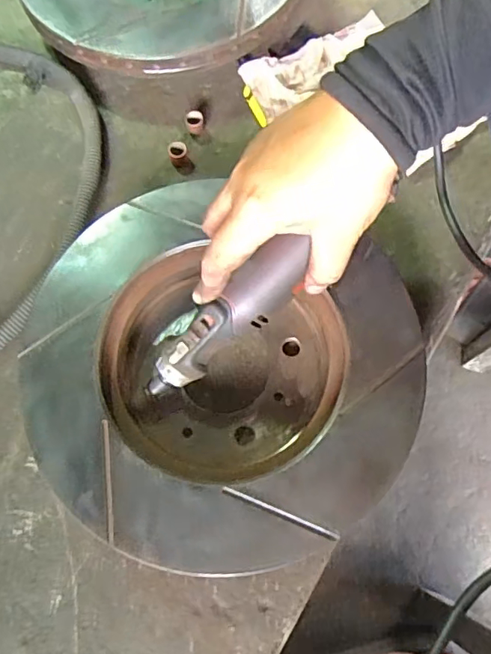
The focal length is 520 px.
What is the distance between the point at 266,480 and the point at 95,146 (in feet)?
1.006

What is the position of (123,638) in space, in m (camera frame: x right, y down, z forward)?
(-0.075, 0.193, 0.321)

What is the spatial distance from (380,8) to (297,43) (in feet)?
0.306

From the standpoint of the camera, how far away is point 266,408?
0.360 metres

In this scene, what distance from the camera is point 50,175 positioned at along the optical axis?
429mm

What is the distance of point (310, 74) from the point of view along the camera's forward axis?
0.442 meters

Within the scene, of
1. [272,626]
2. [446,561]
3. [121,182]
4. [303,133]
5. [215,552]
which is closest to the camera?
[303,133]

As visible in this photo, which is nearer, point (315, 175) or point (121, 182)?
point (315, 175)

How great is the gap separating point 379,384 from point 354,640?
1.103ft

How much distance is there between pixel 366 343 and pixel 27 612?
27.4 cm

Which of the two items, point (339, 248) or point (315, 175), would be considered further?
point (339, 248)

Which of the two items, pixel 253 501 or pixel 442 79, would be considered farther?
pixel 253 501

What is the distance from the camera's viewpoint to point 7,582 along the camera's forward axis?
1.095ft

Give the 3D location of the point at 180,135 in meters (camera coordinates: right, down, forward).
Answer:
(-0.055, -0.162, 0.440)

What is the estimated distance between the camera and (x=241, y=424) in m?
0.357

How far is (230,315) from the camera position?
0.313 m

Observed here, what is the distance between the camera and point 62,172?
0.429m

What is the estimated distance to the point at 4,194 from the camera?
421 millimetres

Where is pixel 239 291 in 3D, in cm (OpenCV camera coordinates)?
(-0.4, -2.1, 31.3)

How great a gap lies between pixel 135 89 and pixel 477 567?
1.913ft

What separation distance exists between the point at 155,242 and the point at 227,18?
0.205m

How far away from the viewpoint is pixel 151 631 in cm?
32.2

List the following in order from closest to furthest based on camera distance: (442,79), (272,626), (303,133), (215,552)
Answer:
(442,79), (303,133), (215,552), (272,626)
